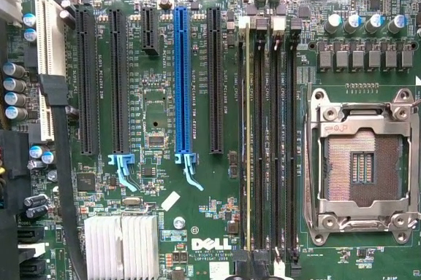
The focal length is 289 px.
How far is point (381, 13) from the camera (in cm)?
18.6
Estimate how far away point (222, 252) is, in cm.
19.4
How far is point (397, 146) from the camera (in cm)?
18.8
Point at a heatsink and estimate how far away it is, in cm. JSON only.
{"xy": [122, 247], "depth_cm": 18.6}
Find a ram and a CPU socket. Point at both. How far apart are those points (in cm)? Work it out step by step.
Ram: at (248, 137), depth ≈ 18.5 cm
CPU socket: at (363, 167), depth ≈ 18.8 cm
Difference in the image plane ≈ 7.8 cm
Depth difference = 18.8 − 18.5 = 0.3 cm
Straight-line distance = √(difference in the image plane² + depth difference²) = √(7.8² + 0.3²) = 7.8 cm
